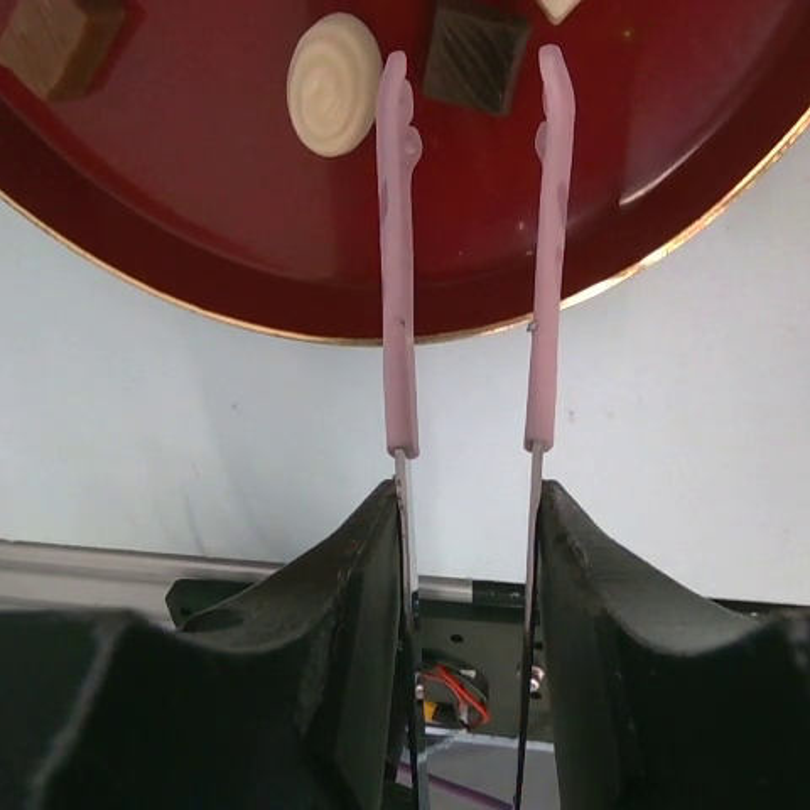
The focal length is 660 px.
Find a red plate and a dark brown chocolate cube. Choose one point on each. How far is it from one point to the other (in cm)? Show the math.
Red plate: at (178, 178), depth ≈ 22.3 cm
Dark brown chocolate cube: at (478, 41), depth ≈ 17.5 cm
Gap in the image plane ≈ 10.4 cm
Depth gap = 22.3 − 17.5 = 4.8 cm
Distance = √(gap in the image plane² + depth gap²) = √(10.4² + 4.8²) = 11.5 cm
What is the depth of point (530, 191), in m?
0.21
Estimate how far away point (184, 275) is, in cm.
22.5
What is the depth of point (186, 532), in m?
0.32
